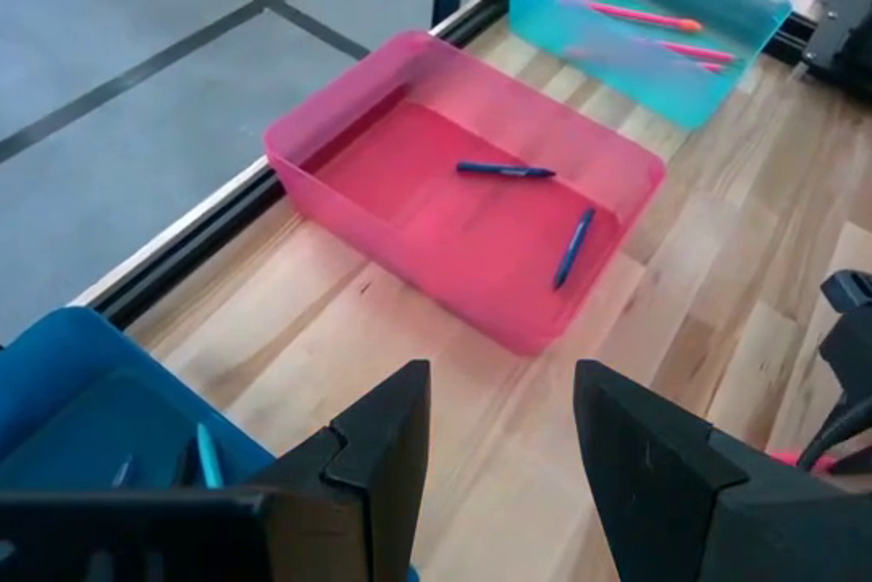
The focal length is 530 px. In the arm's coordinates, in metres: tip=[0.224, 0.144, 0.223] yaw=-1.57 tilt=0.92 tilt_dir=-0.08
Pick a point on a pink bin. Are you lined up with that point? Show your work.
Pink bin: at (469, 233)
Spot straight below the gripper: (441, 542)
Offset right in the picture ≈ 0.017 m
Offset up in the picture ≈ 0.233 m
Picture right, in the arm's axes = (cos(yaw), sin(yaw)) = (cos(-1.57), sin(-1.57)) = (0.001, -1.000)
Picture up, in the arm's axes = (-sin(yaw), cos(yaw)) = (1.000, 0.001)
Move = offset right * picture right + offset up * picture up = 0.017 * (0.001, -1.000) + 0.233 * (1.000, 0.001) = (0.233, -0.017) m
New position = tip + move = (0.224, 0.144) + (0.233, -0.017) = (0.457, 0.127) m
Distance to move = sqrt(0.233^2 + (-0.017)^2) = 0.234 m
Lined up (within 0.02 m)? 0.234 >= 0.02, so no
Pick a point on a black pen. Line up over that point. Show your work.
Black pen: at (586, 215)
Spot straight below the gripper: (441, 542)
Offset right in the picture ≈ 0.118 m
Offset up in the picture ≈ 0.257 m
Picture right, in the arm's axes = (cos(yaw), sin(yaw)) = (cos(-1.57), sin(-1.57)) = (0.001, -1.000)
Picture up, in the arm's axes = (-sin(yaw), cos(yaw)) = (1.000, 0.001)
Move = offset right * picture right + offset up * picture up = 0.118 * (0.001, -1.000) + 0.257 * (1.000, 0.001) = (0.257, -0.118) m
New position = tip + move = (0.224, 0.144) + (0.257, -0.118) = (0.481, 0.026) m
Distance to move = sqrt(0.257^2 + (-0.118)^2) = 0.283 m
Already lined up (within 0.02 m)? 0.283 >= 0.02, so no
